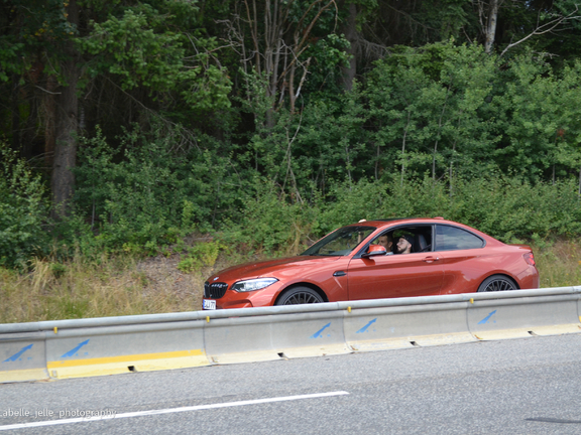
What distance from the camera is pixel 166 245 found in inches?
550

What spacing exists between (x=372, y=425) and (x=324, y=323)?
2859 mm

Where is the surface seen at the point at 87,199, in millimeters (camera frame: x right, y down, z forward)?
(-5192, -451, 15433)

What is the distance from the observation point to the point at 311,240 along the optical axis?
14.6 meters

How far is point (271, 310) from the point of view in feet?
23.7

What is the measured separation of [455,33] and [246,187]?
10.2 metres

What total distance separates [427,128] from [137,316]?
45.1 ft

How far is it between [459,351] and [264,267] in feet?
9.25

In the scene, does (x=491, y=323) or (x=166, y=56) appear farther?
(x=166, y=56)

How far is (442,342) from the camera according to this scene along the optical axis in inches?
319

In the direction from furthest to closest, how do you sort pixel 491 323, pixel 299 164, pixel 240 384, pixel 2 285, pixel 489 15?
1. pixel 489 15
2. pixel 299 164
3. pixel 2 285
4. pixel 491 323
5. pixel 240 384

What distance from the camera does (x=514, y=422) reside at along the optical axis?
4.83 metres

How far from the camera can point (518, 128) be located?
1914 cm

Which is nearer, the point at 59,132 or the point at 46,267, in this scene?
the point at 46,267

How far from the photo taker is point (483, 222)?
1524 cm

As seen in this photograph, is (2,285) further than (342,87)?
No

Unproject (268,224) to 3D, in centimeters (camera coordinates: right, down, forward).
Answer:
(-52, 16, 1435)

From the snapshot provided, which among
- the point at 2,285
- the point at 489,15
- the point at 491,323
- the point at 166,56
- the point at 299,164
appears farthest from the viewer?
the point at 489,15

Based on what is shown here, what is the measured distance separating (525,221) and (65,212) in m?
11.5

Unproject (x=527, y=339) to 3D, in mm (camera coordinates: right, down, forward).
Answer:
(3302, 1711, 8328)

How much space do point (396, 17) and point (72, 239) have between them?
50.1 feet

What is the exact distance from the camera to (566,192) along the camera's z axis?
16.7 meters

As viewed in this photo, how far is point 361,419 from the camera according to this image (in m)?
4.93
